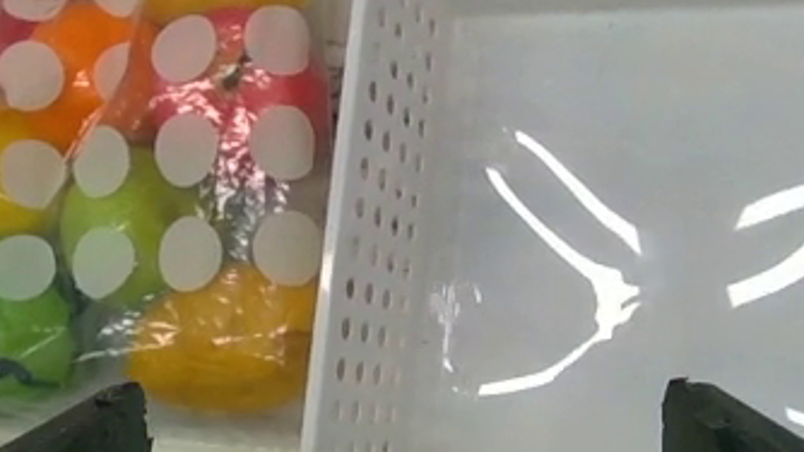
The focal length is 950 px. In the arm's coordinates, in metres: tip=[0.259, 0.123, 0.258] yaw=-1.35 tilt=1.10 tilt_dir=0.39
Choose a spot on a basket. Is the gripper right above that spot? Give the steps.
Basket: pixel (648, 152)
Spot straight below the gripper: (629, 447)
Offset right in the picture ≈ 0.015 m
Offset up in the picture ≈ 0.118 m
Picture right, in the arm's axes = (cos(yaw), sin(yaw)) = (cos(-1.35), sin(-1.35)) = (0.219, -0.976)
Picture up, in the arm's axes = (-sin(yaw), cos(yaw)) = (0.976, 0.219)
Move = offset right × picture right + offset up × picture up = 0.015 × (0.219, -0.976) + 0.118 × (0.976, 0.219) = (0.118, 0.011) m
New position = tip + move = (0.259, 0.123) + (0.118, 0.011) = (0.377, 0.134) m
Distance to move = √(0.118² + 0.011²) = 0.119 m
Lined up (within 0.02 m)? 0.119 ≥ 0.02, so no
